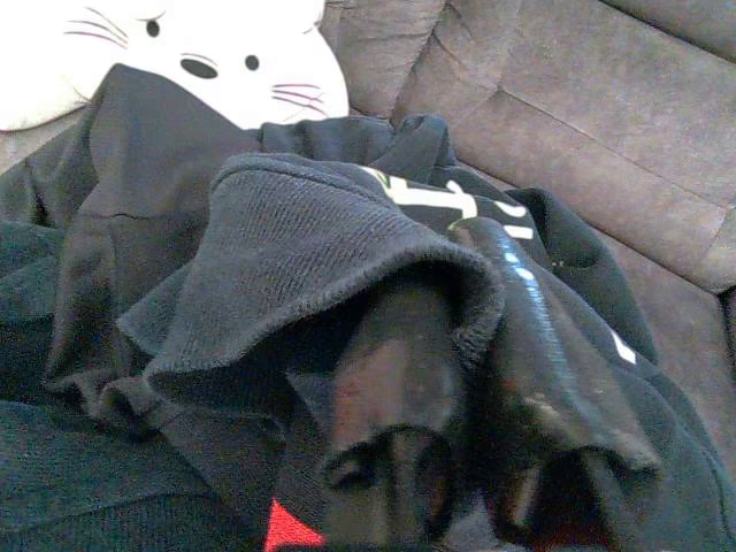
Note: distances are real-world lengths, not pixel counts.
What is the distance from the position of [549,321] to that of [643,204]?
821 mm

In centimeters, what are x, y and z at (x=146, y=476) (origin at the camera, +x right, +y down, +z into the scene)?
(-5.3, 4.9, 11.0)

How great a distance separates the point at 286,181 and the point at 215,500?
0.08 m

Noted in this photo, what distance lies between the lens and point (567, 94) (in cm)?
74.0

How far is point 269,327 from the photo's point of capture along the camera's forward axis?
7.1 cm

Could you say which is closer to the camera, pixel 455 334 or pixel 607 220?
pixel 455 334

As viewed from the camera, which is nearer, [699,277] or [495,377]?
[495,377]

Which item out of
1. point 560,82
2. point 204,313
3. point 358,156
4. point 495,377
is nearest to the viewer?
point 495,377

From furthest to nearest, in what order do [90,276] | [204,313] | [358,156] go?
[358,156]
[90,276]
[204,313]

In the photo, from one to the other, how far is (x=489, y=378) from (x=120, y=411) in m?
0.11

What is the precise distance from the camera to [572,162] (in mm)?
767

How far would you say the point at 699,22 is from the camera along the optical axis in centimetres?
67.6

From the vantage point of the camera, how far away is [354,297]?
0.07 m

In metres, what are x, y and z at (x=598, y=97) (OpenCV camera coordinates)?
(0.357, -0.270, 0.730)

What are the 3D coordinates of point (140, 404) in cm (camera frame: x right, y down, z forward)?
(-6.1, 3.6, 12.4)

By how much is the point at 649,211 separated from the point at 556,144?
0.610 feet

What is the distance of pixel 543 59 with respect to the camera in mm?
739

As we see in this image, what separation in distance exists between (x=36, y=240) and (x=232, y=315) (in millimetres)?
112

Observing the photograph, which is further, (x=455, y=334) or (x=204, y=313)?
(x=204, y=313)

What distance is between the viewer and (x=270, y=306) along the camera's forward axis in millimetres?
72

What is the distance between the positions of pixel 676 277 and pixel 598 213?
175 millimetres

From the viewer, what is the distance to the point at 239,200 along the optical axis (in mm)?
88

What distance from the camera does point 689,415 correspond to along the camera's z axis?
163 millimetres
